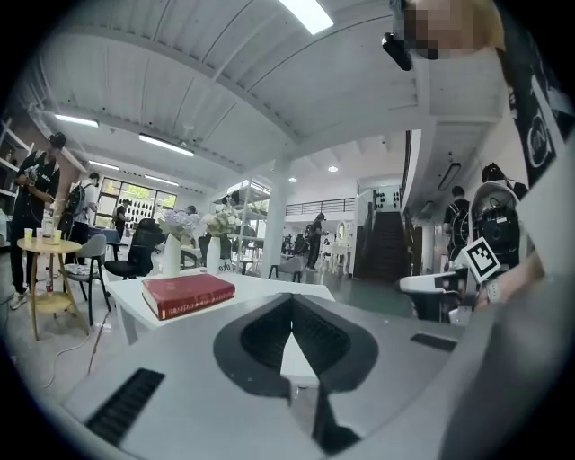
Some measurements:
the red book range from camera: 31.8 centimeters
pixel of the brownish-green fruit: brownish-green fruit not found
